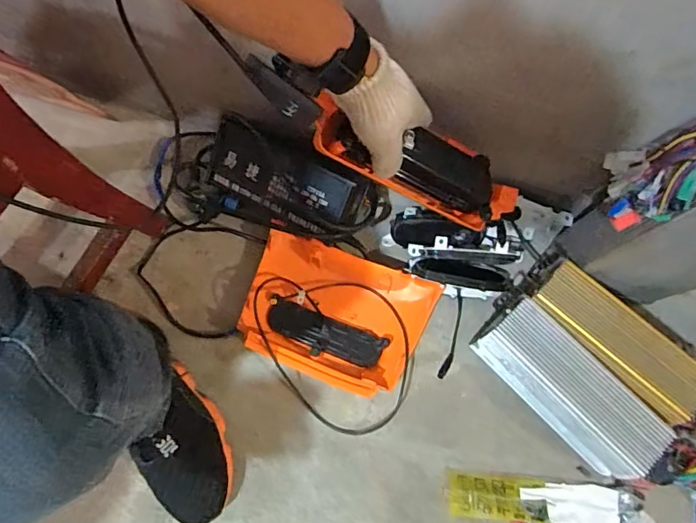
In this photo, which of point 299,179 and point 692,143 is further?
point 299,179

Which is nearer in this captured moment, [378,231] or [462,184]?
[462,184]

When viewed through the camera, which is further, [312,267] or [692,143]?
[312,267]

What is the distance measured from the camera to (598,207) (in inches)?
22.59

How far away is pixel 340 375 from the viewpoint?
0.624 metres

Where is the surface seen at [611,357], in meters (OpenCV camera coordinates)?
(0.304, 0.111, 0.567)

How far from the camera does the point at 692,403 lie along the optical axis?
1.786 ft

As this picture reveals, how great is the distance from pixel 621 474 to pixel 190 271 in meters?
0.596

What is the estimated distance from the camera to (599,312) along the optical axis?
58.0 cm

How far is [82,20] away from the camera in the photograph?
624 mm

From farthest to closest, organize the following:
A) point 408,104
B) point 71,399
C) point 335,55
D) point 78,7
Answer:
1. point 78,7
2. point 408,104
3. point 335,55
4. point 71,399

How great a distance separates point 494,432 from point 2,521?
568 mm

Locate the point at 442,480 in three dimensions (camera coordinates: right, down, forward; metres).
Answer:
(0.120, 0.279, 0.623)

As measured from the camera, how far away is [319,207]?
638mm

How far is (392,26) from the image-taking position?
48.9 cm

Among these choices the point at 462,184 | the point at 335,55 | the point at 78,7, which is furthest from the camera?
the point at 78,7

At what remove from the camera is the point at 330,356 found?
0.652 m

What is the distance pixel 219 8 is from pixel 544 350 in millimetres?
484

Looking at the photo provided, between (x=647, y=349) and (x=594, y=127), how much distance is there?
0.261 m

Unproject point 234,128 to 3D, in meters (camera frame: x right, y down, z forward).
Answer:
(-0.152, -0.178, 0.654)

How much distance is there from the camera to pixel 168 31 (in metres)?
0.578

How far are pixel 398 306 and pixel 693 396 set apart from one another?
0.352 meters

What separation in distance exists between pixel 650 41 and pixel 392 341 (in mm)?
427
